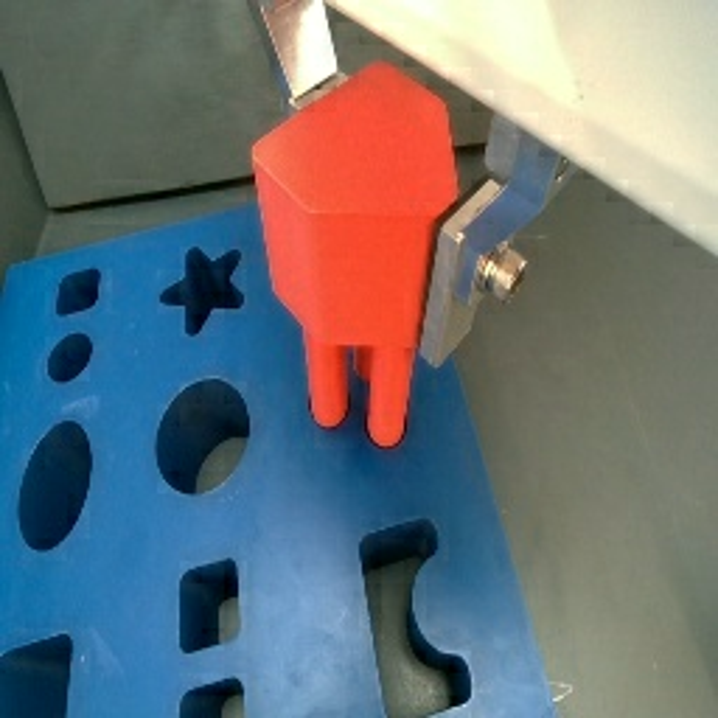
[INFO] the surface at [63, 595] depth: 17 centimeters.
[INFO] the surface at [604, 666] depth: 20 centimeters.
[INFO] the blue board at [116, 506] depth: 19 centimeters.
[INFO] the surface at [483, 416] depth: 25 centimeters.
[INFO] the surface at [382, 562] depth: 21 centimeters.
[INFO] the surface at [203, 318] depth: 26 centimeters.
